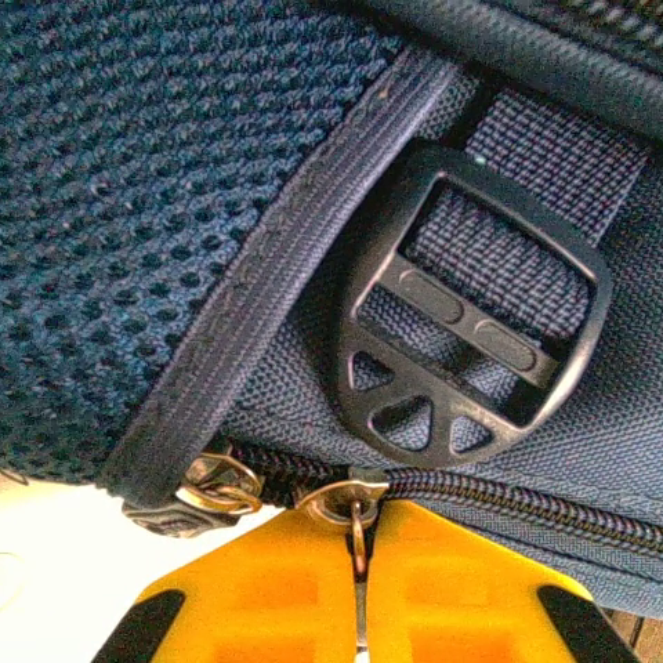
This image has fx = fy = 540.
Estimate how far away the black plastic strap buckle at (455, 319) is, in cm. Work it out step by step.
Real size ≈ 4.1 cm
Opposite edges: (353, 270), (578, 379)
Apparent size = √((578 − 353)² + (379 − 270)²) = 250 px
Distance = focal length × real size / apparent size = 540 × 4.1 / 250 = 8.9 cm
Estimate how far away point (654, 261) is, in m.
0.10
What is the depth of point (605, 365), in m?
0.10
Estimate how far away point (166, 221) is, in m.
0.08
